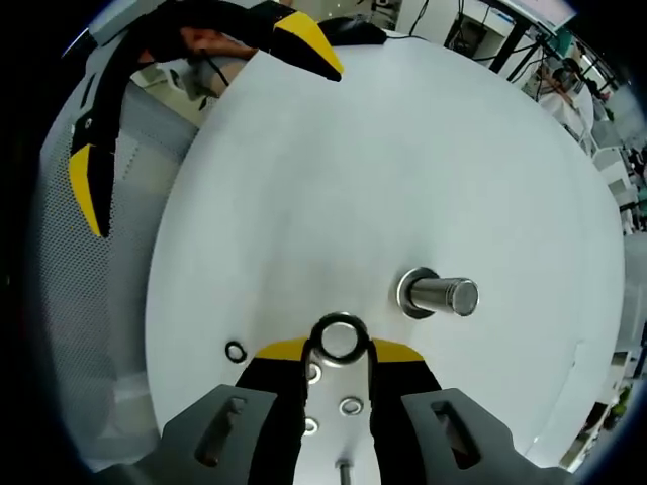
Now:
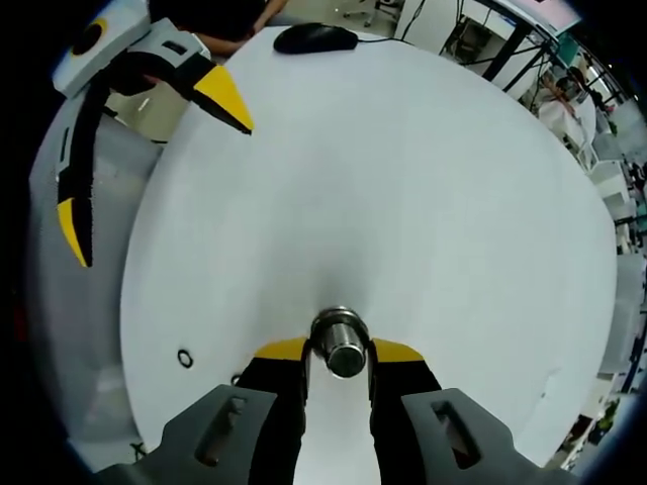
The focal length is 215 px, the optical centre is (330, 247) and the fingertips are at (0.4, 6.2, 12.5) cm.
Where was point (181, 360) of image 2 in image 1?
[230, 354]
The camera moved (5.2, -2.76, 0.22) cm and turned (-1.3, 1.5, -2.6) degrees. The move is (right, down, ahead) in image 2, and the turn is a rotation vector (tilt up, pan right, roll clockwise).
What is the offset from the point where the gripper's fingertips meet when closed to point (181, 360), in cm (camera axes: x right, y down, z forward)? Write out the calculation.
Same point in image 1: (230, 354)
Lens distortion: too large to triangulate
Depth ≈ 14.2 cm
Right of the camera ≈ -13.8 cm
Down from the camera ≈ 10.5 cm
Offset = (right, down, depth) - fingertips = (-13.8, 10.5, 14.2) - (0.4, 6.2, 12.5) = (-14.2, 4.3, 1.7) cm
Between the fingers? no
